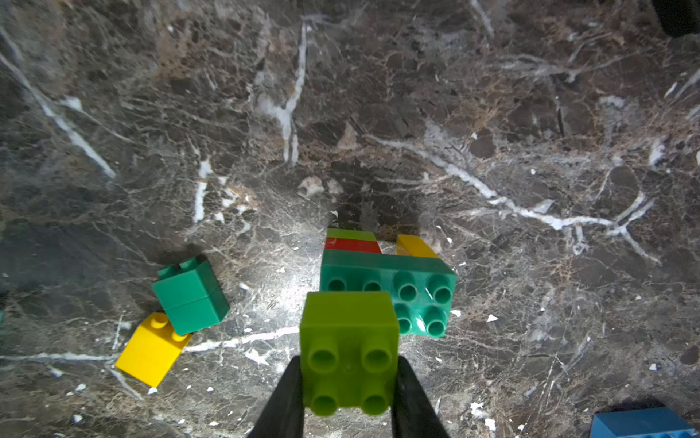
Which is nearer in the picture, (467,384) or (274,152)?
(274,152)

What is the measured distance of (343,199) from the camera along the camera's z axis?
0.162 m

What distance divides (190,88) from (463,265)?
0.673ft

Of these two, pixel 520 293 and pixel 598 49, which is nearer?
pixel 598 49

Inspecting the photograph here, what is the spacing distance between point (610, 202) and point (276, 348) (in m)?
0.257

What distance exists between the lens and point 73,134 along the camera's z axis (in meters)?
0.148

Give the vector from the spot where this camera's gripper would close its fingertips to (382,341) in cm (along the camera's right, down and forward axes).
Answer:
(1.1, -1.6, -1.8)

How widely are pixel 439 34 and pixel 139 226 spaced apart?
217mm

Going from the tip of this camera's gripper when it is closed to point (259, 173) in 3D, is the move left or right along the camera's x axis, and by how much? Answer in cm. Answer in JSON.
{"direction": "left", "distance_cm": 5.6}

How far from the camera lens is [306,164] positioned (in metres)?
0.156

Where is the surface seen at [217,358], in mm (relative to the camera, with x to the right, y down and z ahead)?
(-99, 97, 191)

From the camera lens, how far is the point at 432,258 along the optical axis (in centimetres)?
12.6

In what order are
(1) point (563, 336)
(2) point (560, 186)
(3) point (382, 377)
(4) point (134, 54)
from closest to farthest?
(3) point (382, 377)
(4) point (134, 54)
(2) point (560, 186)
(1) point (563, 336)

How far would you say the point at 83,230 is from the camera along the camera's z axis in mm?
163

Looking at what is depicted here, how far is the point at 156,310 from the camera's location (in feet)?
0.587

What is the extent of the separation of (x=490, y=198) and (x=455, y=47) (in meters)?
0.089

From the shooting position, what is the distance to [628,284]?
7.23 inches

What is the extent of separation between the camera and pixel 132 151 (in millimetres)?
151

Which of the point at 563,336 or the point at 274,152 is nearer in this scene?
the point at 274,152

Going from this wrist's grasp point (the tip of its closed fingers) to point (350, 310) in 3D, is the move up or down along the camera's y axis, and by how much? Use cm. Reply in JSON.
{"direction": "up", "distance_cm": 2.3}

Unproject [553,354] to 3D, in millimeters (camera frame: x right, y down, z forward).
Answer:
(168, 98, 198)

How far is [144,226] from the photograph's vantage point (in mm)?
163

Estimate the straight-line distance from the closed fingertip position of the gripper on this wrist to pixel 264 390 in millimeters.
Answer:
144

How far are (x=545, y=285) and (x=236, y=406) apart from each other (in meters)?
0.258

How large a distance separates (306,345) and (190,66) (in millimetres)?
156

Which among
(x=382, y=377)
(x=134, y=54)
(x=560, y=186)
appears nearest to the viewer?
(x=382, y=377)

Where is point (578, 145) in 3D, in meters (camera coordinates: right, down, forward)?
(0.149, -0.047, 0.158)
